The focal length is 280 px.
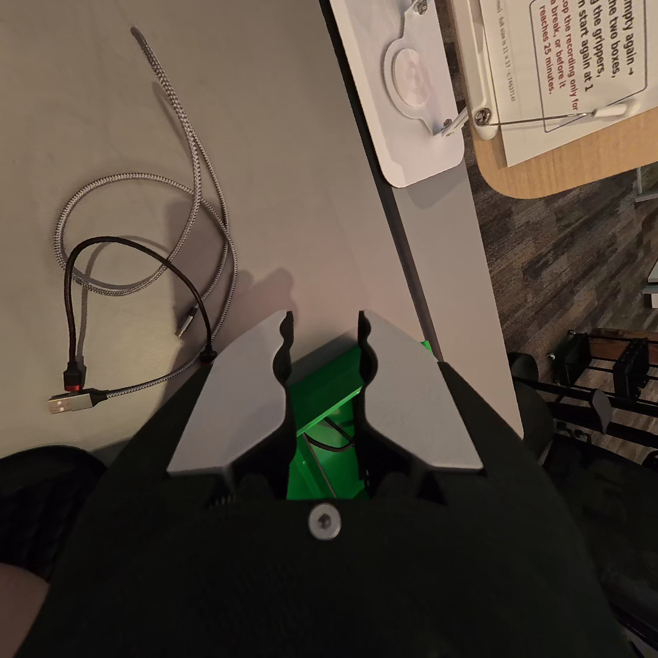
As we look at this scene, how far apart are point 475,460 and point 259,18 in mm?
395

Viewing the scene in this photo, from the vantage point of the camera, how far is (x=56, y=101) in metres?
0.203

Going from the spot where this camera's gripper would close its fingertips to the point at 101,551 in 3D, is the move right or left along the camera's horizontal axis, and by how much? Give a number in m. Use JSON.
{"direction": "left", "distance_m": 0.040}

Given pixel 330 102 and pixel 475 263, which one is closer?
pixel 330 102

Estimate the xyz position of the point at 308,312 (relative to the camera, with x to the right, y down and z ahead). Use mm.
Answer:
(-23, -19, 317)

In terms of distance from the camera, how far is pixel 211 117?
9.92 inches

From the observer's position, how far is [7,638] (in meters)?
0.181

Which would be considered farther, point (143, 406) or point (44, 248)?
point (143, 406)

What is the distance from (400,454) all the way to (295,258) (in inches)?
10.48

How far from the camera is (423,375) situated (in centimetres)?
8.9

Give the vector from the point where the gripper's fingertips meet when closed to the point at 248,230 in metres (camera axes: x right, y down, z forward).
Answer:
(-0.079, -0.092, 0.132)

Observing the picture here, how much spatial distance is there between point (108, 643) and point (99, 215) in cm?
27.4

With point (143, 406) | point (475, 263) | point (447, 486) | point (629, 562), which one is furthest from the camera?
point (629, 562)

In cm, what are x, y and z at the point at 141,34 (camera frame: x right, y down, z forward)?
(-14.8, -23.2, 21.8)

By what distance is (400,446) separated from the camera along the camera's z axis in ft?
0.221

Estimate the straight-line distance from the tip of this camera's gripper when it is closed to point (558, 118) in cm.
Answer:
22.7

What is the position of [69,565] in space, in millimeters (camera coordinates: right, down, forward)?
(-45, 41, 48)

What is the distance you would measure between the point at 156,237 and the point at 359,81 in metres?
0.286

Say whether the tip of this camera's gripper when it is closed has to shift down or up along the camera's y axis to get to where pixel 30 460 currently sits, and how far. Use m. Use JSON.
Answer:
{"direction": "down", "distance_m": 0.105}

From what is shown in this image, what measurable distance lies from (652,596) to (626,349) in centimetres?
149.3

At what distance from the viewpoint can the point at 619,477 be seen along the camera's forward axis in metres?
1.019

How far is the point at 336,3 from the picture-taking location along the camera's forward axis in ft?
0.961

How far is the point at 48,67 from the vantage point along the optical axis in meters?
0.199

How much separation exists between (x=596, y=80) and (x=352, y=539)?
311mm

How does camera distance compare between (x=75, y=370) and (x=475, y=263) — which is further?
(x=475, y=263)

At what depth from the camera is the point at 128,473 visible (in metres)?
0.062

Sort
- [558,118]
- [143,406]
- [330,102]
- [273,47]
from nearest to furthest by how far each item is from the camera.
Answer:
[558,118] < [143,406] < [273,47] < [330,102]
